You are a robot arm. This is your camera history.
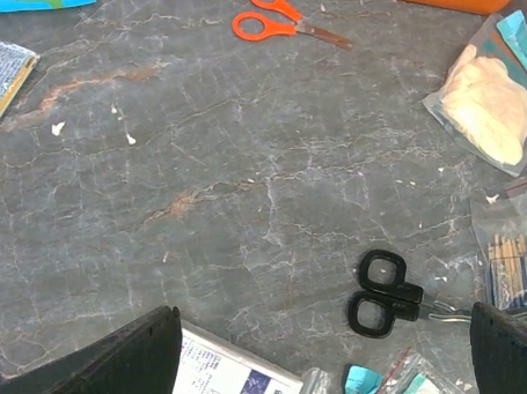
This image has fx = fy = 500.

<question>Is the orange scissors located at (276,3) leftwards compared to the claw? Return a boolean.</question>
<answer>True</answer>
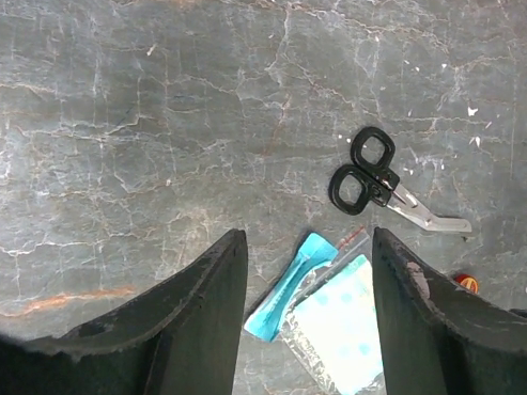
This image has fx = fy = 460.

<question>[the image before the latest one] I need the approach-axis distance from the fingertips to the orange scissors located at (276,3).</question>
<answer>30.8 centimetres</answer>
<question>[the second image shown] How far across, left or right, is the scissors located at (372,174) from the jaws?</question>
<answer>Right 4.3 centimetres</answer>
